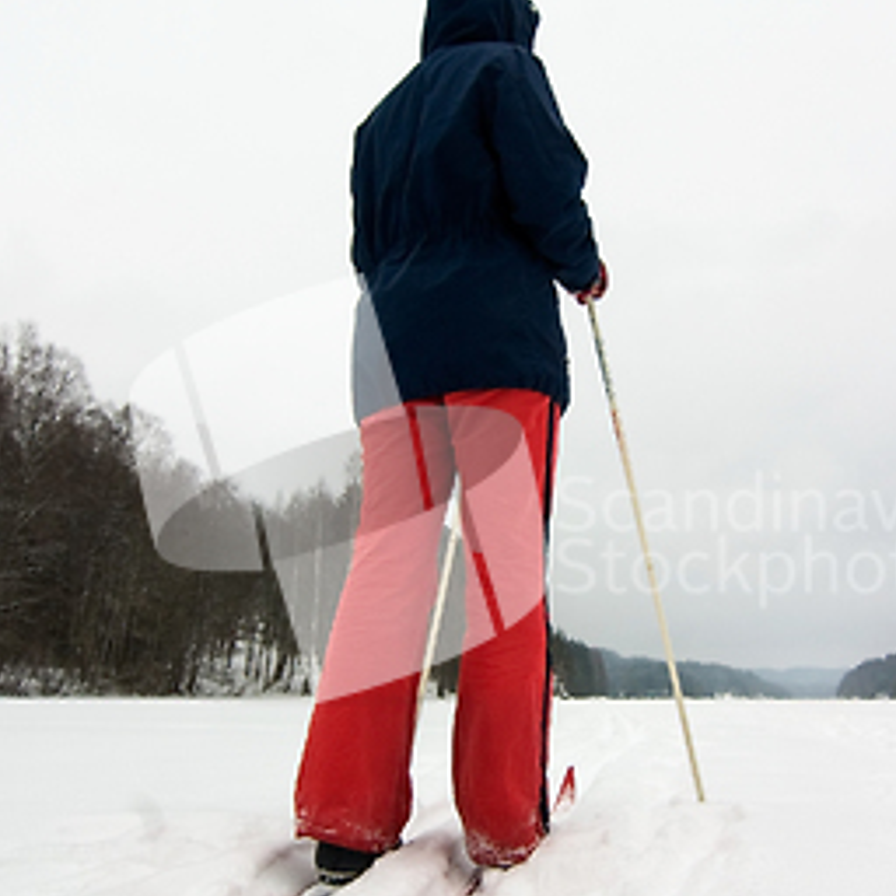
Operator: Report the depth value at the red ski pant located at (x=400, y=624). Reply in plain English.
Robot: Around 1.71 meters.
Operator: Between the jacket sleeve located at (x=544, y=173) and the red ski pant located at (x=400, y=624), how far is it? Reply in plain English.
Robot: They're about 0.90 meters apart.
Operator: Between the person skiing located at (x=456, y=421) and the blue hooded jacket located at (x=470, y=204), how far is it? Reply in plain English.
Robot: 0.43 meters or so.
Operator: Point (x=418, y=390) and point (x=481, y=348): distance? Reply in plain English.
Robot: Best guess: 0.15 meters.
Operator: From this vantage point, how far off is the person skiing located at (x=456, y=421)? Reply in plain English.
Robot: Close to 1.80 meters.
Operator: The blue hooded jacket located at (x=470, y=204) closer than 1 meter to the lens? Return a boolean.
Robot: false
